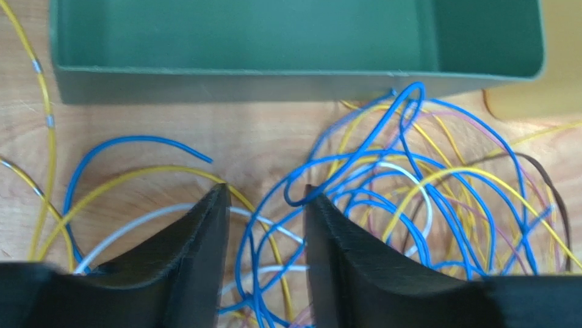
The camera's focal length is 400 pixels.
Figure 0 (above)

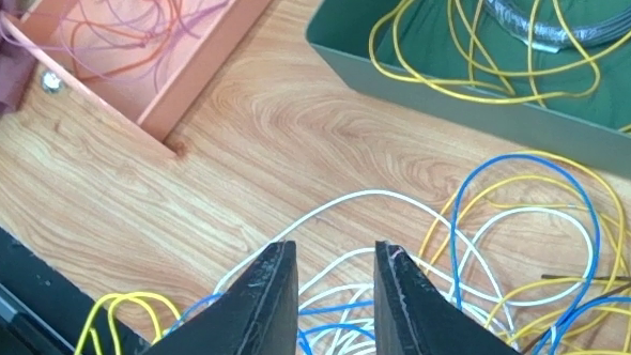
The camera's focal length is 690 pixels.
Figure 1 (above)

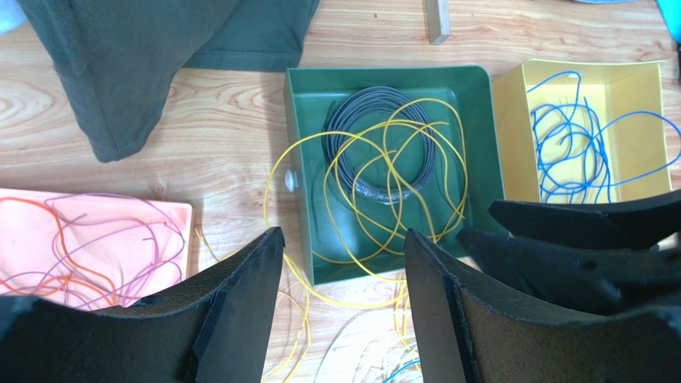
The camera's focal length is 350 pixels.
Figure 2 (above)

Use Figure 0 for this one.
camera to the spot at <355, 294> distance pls 2.6in.
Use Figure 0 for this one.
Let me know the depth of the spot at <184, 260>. 3.1in.
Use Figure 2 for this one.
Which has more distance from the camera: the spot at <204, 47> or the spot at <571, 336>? The spot at <204, 47>.
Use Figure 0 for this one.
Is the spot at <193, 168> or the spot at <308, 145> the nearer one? The spot at <193, 168>.
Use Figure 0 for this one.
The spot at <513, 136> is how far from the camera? 10.6in.
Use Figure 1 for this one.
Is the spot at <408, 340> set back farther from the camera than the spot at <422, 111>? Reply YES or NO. NO.
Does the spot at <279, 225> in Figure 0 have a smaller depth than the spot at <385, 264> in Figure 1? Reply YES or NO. NO.
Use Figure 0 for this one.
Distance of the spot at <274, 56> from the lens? 7.1in.
